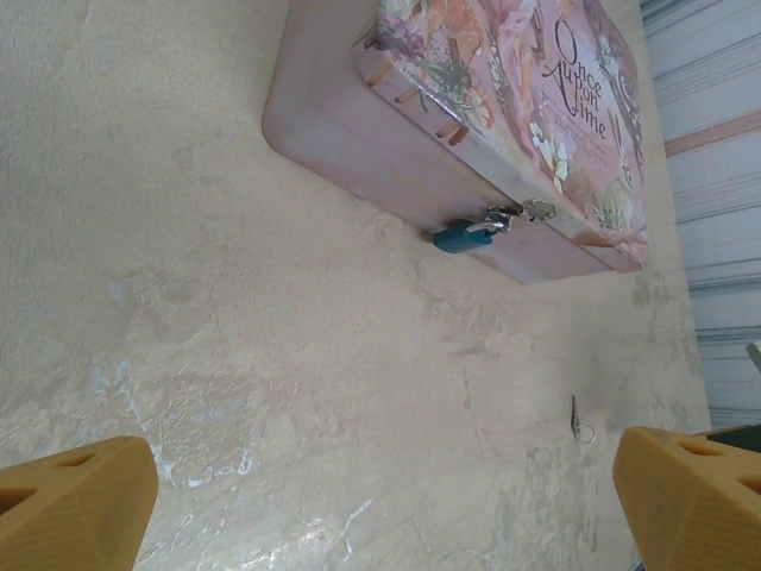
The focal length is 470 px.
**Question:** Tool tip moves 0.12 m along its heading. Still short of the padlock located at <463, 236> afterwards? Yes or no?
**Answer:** yes

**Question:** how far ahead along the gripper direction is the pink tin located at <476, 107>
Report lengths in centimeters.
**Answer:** 13.2 cm

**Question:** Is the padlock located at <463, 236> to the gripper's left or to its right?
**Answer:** right

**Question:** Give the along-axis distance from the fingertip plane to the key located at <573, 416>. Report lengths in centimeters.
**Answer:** 22.3 cm

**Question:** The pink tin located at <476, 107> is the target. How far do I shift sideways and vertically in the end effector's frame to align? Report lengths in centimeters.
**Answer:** 3.9 cm to the right / 5.3 cm up

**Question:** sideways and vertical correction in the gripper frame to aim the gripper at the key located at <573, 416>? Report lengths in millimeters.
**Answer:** 160 mm to the right / 193 mm down

